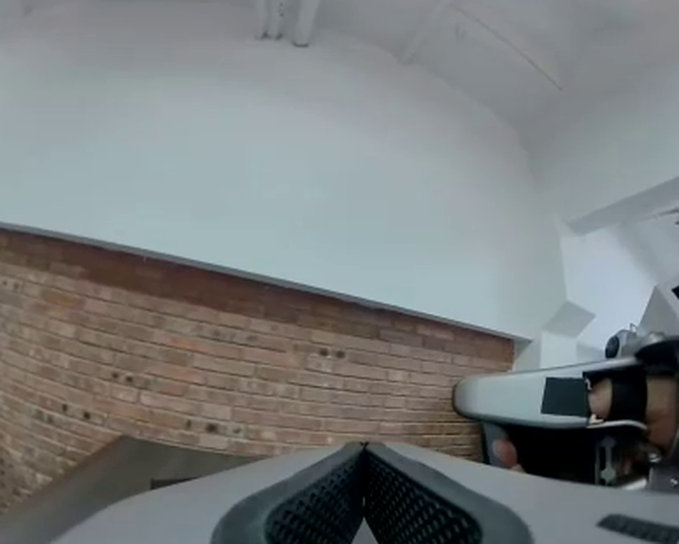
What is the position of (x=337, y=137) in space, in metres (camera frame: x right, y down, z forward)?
(-0.014, -0.605, 1.149)

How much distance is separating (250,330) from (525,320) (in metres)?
1.346

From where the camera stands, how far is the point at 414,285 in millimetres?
1044

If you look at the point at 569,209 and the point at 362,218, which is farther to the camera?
the point at 569,209

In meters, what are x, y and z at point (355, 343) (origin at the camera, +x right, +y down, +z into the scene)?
(0.063, 0.290, 1.047)

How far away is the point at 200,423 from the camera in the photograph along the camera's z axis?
804 mm

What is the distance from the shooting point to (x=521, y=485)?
52 mm

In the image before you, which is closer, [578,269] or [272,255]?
[272,255]

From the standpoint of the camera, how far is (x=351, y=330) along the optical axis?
3.472ft

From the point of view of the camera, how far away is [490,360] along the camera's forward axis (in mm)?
1203

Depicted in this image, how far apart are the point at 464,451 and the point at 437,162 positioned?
1.484 meters

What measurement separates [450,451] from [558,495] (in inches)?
51.90

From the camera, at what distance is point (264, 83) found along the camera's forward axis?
3.724 feet

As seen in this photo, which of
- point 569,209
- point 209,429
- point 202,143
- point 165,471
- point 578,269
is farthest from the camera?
point 569,209

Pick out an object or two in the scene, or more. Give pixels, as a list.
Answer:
- table (62,506)

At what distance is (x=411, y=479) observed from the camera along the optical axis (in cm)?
6.7

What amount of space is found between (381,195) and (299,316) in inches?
24.18

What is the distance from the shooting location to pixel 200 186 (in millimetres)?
915
